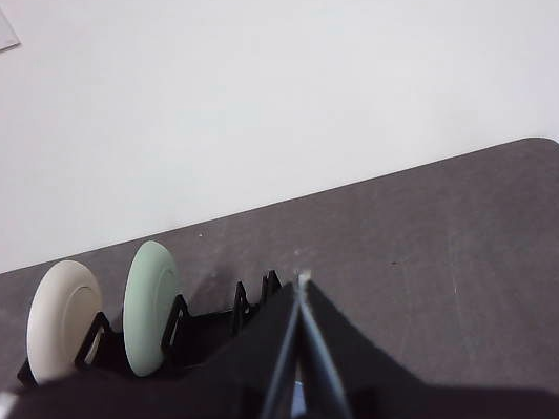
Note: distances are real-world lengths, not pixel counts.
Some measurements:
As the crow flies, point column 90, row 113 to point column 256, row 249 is 412 mm.
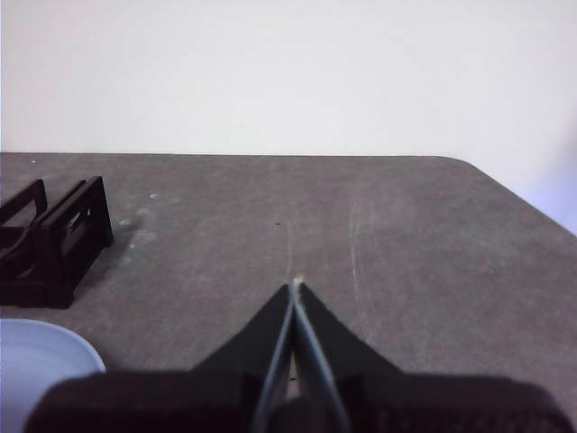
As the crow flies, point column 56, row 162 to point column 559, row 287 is 717 mm.
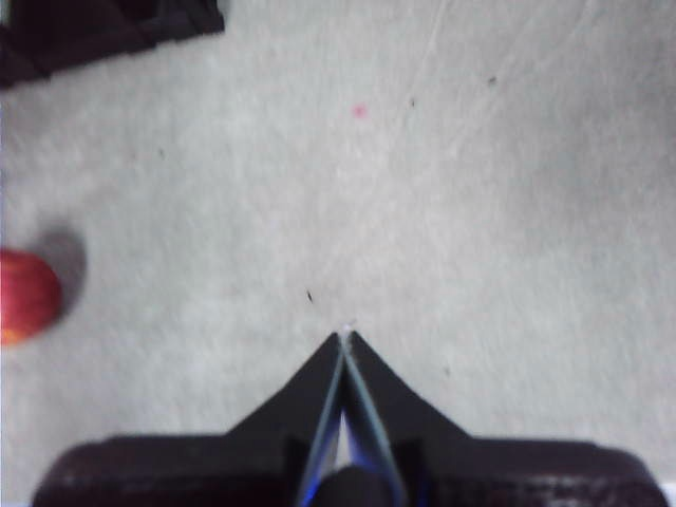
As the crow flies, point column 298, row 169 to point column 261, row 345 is 129 mm.
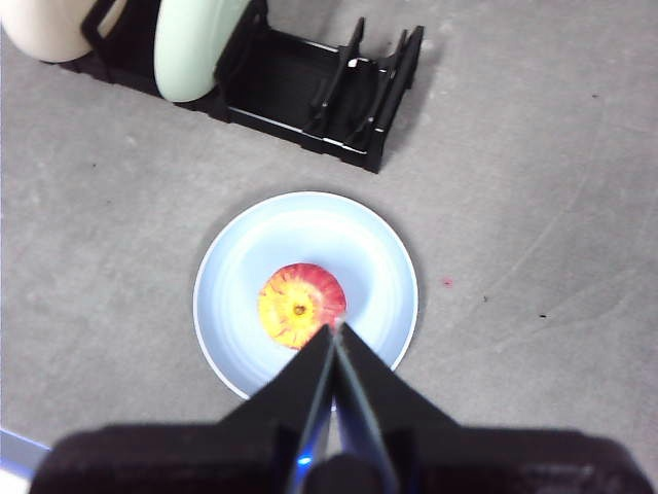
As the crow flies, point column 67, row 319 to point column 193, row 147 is 204 mm.
